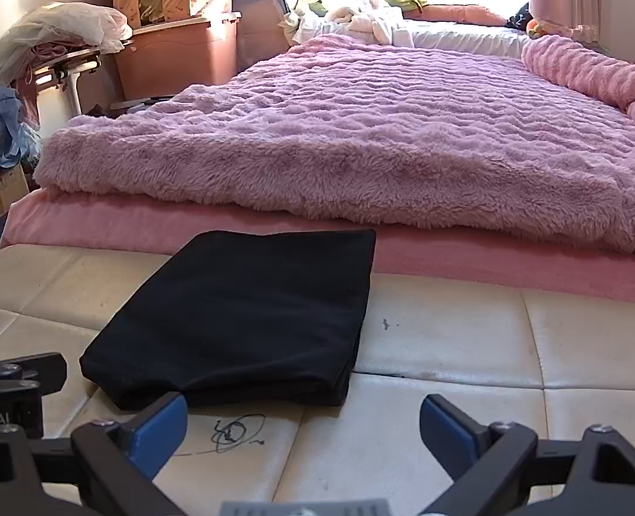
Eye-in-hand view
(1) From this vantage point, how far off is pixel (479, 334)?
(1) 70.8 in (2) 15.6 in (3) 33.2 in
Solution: (2)
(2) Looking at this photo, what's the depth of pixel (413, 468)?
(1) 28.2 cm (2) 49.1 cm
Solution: (1)
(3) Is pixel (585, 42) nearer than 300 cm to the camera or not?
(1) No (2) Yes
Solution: (2)
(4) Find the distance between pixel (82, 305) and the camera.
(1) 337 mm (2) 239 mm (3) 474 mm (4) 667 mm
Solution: (3)
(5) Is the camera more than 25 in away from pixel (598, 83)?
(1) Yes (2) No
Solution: (1)
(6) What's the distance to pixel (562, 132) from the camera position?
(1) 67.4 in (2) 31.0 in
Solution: (2)
